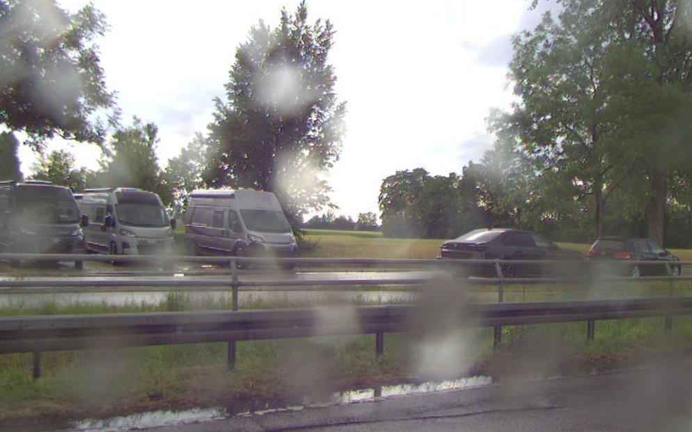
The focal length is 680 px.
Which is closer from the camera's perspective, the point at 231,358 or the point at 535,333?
the point at 231,358

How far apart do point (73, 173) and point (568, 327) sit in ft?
182

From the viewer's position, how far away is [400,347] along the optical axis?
9217mm

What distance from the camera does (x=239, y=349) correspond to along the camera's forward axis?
8.50 meters

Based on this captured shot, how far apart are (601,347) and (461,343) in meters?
1.95

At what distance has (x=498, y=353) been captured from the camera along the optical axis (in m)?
8.55

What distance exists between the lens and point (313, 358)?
26.4 ft

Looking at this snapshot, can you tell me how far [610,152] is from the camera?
32596 millimetres

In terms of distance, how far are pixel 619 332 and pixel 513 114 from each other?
24.8 metres

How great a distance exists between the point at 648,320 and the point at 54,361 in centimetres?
946

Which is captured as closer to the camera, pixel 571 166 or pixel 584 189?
pixel 571 166

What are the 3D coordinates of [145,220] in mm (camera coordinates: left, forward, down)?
(6718, 22846, 138)

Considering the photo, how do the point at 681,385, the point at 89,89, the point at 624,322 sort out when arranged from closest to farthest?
1. the point at 681,385
2. the point at 624,322
3. the point at 89,89

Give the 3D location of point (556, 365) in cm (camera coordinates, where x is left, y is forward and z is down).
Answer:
(-266, 862, 182)

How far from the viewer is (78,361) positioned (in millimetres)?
7784

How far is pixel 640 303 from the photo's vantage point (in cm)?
1072

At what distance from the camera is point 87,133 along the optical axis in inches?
815

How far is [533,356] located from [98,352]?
5374 mm

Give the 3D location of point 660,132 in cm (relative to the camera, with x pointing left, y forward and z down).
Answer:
(-1469, 3230, -373)

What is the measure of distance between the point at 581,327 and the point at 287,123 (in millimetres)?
26590

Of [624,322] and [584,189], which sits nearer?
[624,322]

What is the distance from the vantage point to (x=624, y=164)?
1428 inches

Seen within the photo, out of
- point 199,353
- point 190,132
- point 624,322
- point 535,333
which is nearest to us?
point 199,353
